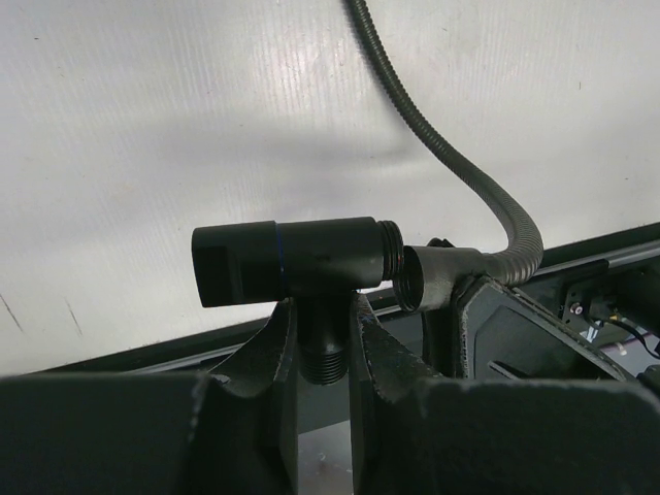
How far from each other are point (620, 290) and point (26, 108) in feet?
1.989

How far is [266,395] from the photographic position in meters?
0.066

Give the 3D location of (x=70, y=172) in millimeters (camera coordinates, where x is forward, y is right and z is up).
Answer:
(284, -186, 58)

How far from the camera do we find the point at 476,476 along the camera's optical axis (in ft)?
0.101

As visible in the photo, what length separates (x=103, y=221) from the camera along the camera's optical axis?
12.02 inches

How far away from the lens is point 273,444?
0.071 meters

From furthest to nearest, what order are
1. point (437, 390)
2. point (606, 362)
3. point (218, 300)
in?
point (606, 362) → point (218, 300) → point (437, 390)

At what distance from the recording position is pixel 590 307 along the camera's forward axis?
486 mm

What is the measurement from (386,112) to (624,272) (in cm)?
37.0

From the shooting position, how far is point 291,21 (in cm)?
27.7

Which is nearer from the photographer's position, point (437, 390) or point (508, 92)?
point (437, 390)

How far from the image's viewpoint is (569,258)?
0.459m

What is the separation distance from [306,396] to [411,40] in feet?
1.165

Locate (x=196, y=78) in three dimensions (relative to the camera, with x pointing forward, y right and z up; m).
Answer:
(0.278, -0.094, 0.121)

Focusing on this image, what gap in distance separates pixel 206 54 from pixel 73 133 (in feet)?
0.347

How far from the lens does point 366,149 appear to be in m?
0.335

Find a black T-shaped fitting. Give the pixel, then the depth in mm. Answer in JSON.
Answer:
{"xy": [299, 263], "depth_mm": 121}

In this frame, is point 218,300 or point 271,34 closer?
point 218,300
